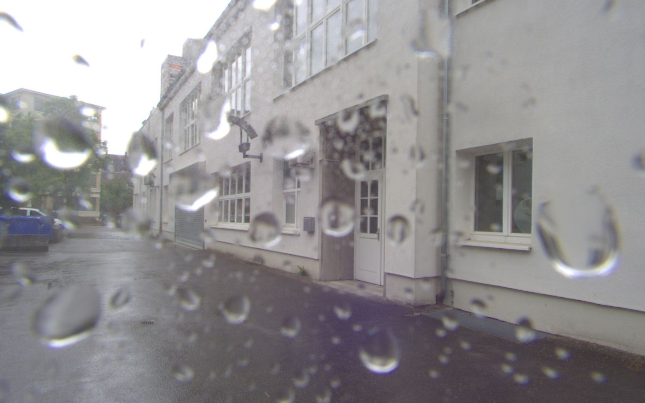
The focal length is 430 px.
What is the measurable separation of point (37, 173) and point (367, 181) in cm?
2322

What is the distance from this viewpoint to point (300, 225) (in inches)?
425

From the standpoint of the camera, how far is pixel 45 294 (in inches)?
299

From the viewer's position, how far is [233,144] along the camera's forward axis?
50.0ft

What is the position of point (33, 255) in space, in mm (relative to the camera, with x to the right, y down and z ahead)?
(-9897, 1768, 14079)

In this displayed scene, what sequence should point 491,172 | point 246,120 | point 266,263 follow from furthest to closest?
point 246,120
point 266,263
point 491,172

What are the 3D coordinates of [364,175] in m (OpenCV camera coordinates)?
(0.95, -0.56, 9.73)

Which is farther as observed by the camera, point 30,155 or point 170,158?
point 170,158

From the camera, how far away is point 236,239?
48.4ft

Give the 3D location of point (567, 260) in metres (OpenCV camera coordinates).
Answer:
(3.08, 0.72, 5.50)

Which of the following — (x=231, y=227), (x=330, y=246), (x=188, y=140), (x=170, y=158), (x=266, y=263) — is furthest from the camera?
(x=170, y=158)

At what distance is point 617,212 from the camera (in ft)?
16.5

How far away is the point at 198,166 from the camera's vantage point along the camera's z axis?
18.4 metres

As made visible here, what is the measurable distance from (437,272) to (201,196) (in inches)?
559

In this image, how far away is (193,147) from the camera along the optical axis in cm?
2057

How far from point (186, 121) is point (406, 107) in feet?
61.9

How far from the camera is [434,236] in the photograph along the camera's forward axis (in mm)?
7218

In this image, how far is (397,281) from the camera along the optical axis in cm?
739

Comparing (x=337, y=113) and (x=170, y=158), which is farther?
(x=170, y=158)

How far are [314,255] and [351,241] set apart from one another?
924 mm

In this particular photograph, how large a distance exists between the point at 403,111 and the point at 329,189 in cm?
292

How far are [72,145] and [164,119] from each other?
87.2ft

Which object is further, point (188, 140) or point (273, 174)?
point (188, 140)
